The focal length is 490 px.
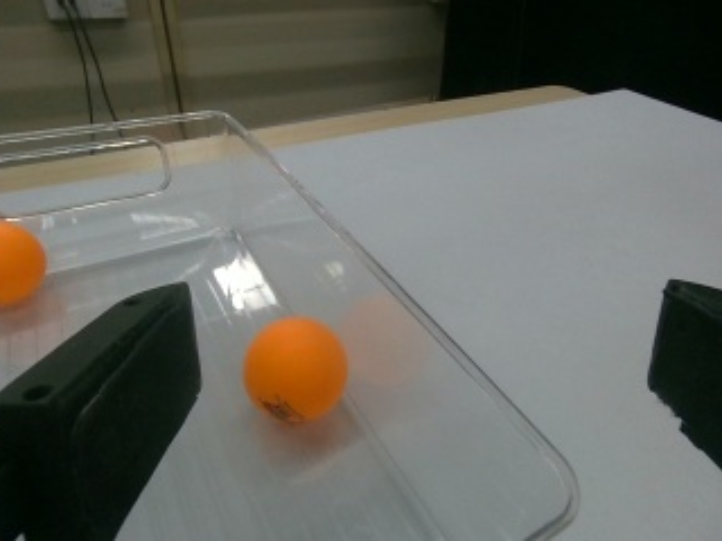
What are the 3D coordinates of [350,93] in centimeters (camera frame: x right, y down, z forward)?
(-3.5, -60.9, 168.5)

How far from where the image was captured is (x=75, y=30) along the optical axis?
1.204 metres

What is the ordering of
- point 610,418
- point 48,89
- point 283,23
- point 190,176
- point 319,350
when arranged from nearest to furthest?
point 319,350 → point 610,418 → point 190,176 → point 48,89 → point 283,23

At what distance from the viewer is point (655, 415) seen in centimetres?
21.5

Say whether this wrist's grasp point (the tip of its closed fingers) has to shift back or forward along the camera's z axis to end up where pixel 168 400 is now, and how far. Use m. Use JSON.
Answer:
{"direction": "back", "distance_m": 0.035}

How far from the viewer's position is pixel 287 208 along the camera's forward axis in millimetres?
219

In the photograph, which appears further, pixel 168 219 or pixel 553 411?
pixel 168 219

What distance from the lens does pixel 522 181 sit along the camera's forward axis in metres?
0.397

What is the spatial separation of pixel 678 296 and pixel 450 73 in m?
1.608

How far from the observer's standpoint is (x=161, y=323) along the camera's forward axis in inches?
3.07

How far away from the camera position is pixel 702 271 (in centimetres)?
30.7

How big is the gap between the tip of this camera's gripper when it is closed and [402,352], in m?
0.052

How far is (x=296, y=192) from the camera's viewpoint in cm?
20.4

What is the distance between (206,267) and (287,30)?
1.390 metres

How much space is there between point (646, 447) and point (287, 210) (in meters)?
0.185

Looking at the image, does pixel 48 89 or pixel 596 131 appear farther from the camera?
pixel 48 89

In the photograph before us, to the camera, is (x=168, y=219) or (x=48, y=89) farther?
(x=48, y=89)

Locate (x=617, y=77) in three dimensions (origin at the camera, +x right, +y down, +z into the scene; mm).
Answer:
(615, -464, 1152)

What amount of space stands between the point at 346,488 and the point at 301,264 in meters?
0.099

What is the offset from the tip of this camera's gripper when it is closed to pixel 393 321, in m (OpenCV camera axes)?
(-0.002, 0.009, 0.047)

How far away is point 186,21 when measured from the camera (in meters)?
1.323

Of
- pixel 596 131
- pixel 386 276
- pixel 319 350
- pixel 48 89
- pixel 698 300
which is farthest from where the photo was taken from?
pixel 48 89

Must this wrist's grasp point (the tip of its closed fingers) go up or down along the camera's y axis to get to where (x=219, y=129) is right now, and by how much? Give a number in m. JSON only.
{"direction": "up", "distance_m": 0.085}

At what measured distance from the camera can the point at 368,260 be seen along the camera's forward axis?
16.6 centimetres

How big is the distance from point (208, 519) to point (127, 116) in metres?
1.428

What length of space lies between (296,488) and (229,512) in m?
0.025

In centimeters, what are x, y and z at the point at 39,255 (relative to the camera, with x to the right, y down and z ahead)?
(-16.0, -0.7, 24.7)
